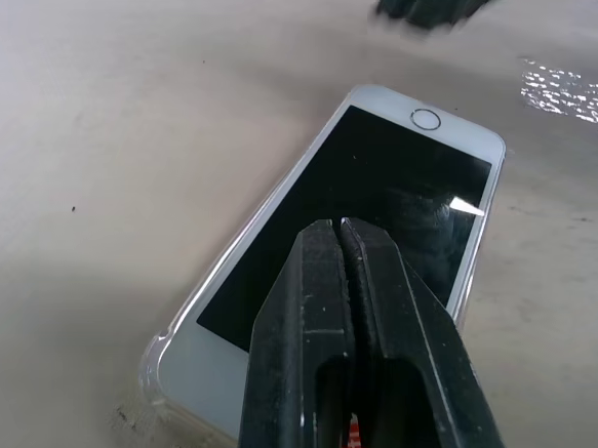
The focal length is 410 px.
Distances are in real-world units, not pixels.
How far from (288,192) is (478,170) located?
6.6cm

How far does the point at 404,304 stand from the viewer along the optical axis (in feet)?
0.206

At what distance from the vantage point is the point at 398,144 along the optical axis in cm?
13.5

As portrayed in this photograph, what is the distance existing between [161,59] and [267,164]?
0.212ft

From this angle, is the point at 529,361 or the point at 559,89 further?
the point at 559,89

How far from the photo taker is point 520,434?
87 millimetres

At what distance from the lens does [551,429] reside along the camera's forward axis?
8.8 centimetres

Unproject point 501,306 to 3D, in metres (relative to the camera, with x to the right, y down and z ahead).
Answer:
(0.053, 0.022, 0.107)

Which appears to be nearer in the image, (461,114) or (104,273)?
(104,273)

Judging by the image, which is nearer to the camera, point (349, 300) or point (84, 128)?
point (349, 300)

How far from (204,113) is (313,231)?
0.217ft

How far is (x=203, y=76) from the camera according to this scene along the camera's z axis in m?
0.146

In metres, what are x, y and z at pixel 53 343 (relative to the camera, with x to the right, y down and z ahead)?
(-0.053, 0.026, 0.088)

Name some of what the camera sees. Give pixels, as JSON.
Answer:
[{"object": "clear case", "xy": [157, 370]}]

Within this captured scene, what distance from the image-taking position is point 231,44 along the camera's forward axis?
0.162m

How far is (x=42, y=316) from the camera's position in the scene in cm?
9.1

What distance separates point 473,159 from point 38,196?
0.436 ft

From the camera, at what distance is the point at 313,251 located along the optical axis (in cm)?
8.0
